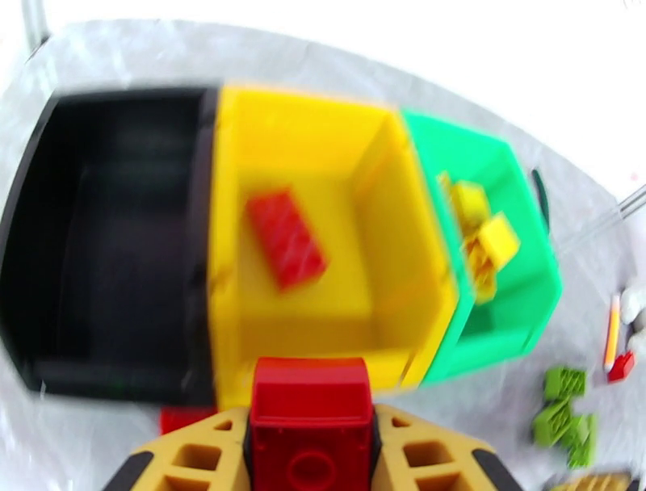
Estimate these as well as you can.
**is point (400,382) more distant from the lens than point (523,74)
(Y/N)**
N

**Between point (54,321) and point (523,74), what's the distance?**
Looks like 571 mm.

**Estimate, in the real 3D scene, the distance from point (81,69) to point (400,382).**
My estimate is 413 mm.

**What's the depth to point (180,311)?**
Somewhere near 198 mm.

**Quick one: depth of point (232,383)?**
Somewhere near 148 mm.

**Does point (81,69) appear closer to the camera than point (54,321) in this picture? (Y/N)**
N

